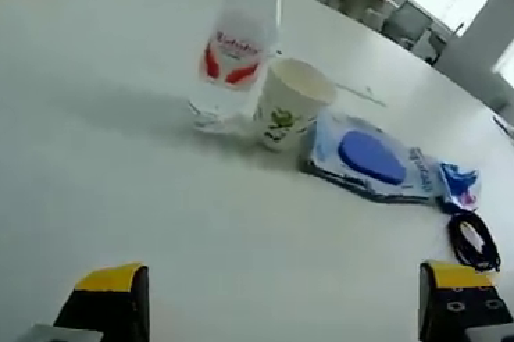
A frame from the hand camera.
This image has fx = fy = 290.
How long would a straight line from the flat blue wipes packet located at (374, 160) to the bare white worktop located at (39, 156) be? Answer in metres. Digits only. 0.370
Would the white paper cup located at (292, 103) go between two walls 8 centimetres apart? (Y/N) Y
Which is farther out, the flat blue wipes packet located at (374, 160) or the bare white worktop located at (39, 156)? flat blue wipes packet
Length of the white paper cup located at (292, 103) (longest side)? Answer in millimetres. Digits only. 98
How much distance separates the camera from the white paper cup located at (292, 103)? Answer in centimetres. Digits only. 26.9
